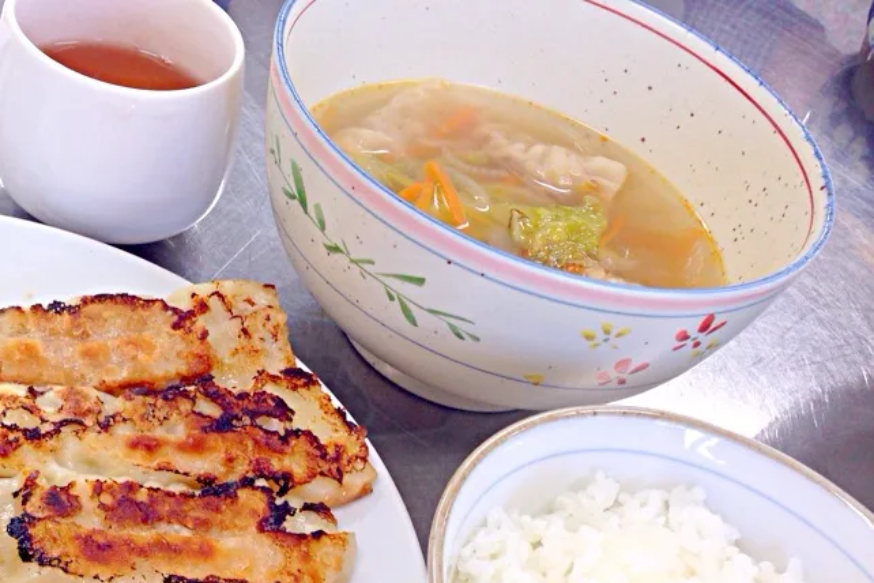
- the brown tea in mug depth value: 0.516 metres.
